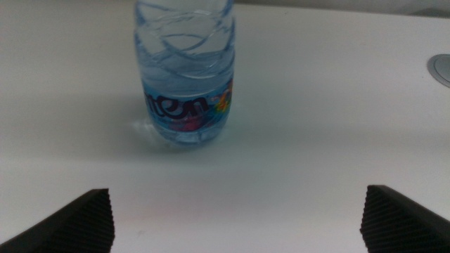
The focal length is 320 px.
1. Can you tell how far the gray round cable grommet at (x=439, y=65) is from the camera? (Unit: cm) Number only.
33.7
